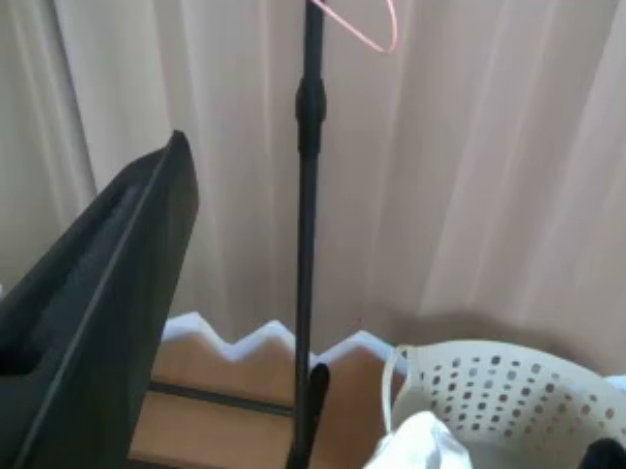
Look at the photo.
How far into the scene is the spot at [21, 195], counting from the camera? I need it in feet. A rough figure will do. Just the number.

4

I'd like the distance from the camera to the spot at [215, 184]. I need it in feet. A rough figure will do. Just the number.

4

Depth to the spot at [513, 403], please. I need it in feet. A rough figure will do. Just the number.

4

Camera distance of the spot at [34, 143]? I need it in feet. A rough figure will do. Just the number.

4

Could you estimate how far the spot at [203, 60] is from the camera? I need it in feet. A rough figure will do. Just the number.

3

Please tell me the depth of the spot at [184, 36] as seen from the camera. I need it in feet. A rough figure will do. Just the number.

3

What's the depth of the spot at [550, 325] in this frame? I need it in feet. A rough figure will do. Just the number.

4

